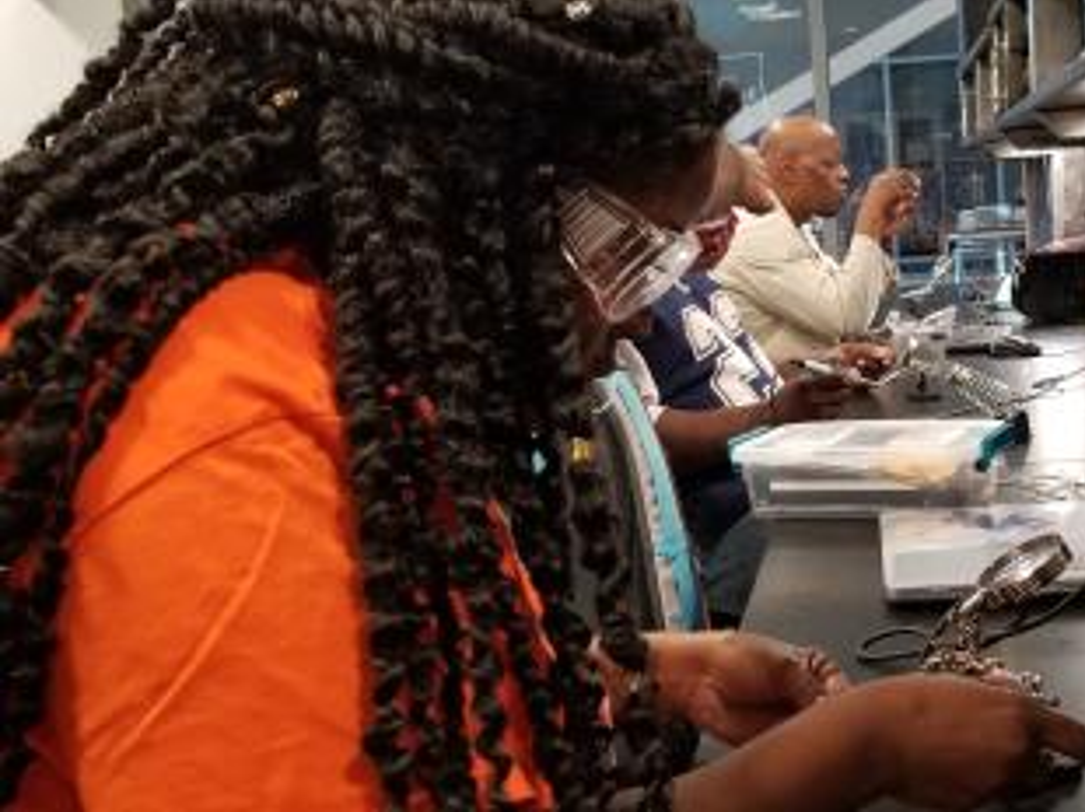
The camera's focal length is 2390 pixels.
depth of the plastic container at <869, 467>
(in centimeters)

241.8

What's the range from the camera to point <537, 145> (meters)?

1.490

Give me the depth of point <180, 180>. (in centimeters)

141.1

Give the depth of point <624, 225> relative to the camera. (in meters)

1.548

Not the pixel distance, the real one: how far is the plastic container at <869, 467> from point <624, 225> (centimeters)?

90.4

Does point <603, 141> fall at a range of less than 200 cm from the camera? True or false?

true

